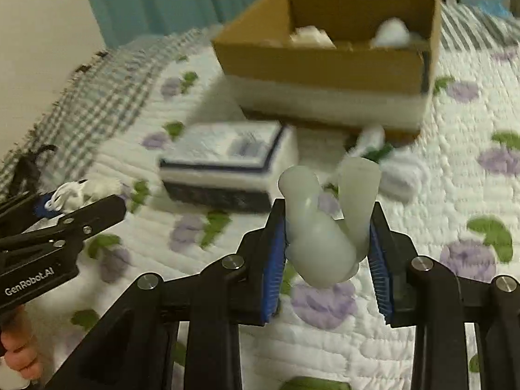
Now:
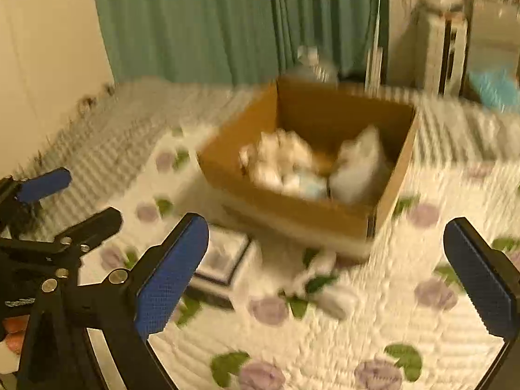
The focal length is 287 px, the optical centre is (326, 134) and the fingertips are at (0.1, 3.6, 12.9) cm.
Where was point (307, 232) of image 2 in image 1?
[348, 104]
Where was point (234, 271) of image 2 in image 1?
[270, 154]
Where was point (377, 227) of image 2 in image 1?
[429, 78]
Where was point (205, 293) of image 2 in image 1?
[234, 192]
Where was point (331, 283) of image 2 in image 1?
[387, 156]
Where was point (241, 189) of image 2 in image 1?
[268, 63]
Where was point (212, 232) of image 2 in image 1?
[236, 126]
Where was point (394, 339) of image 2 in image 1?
[474, 212]
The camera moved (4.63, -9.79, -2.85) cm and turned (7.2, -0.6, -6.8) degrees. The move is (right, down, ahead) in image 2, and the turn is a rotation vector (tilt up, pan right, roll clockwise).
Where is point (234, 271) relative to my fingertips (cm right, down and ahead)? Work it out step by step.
Same point in image 1: (270, 154)
Lens distortion: too large to triangulate
Depth by eye ≈ 25.3 cm
Right of the camera ≈ -9.3 cm
Down from the camera ≈ 13.7 cm
From the fingertips = (right, down, depth) - fingertips = (-9.3, 13.7, 25.3) - (0.1, 3.6, 12.9) = (-9.4, 10.1, 12.4) cm
Between the fingers? no
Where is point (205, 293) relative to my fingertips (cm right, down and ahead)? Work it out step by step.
Same point in image 1: (234, 192)
Lens distortion: too large to triangulate
Depth by eye ≈ 24.7 cm
Right of the camera ≈ -12.6 cm
Down from the camera ≈ 16.6 cm
From the fingertips = (right, down, depth) - fingertips = (-12.6, 16.6, 24.7) - (0.1, 3.6, 12.9) = (-12.7, 13.0, 11.8) cm
Between the fingers? no
